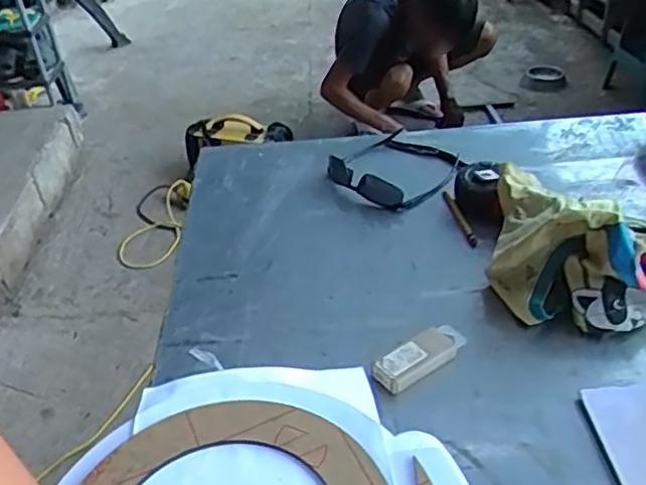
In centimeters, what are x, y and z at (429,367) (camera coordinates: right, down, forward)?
(10.0, 11.8, 62.8)

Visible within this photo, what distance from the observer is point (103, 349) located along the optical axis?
1.784m

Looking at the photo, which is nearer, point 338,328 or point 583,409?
point 583,409

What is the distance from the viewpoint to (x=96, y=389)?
1665 millimetres

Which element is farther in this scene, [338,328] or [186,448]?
[338,328]

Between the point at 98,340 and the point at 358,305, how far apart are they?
1.311m

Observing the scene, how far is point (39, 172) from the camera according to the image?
220.3 cm

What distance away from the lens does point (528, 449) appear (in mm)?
559

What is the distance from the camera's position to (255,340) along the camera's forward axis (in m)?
0.678

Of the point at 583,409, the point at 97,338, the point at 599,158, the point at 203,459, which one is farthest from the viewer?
the point at 97,338

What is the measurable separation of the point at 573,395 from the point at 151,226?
5.852 feet

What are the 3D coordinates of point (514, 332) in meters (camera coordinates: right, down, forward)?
(0.197, 0.093, 0.685)

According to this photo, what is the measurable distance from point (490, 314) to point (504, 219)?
129 mm

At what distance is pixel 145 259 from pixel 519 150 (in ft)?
4.484

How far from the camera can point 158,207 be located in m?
2.275

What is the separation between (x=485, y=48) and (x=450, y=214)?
2.169 metres

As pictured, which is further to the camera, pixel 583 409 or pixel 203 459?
pixel 583 409

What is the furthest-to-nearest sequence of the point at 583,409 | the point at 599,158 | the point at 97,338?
the point at 97,338, the point at 599,158, the point at 583,409

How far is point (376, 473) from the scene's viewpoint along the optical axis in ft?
1.546

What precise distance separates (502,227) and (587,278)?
13.4 cm

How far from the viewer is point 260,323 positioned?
0.695m

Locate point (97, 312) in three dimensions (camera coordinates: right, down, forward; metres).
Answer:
(-0.645, 0.200, 1.900)

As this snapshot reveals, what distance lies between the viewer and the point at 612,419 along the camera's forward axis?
580 millimetres
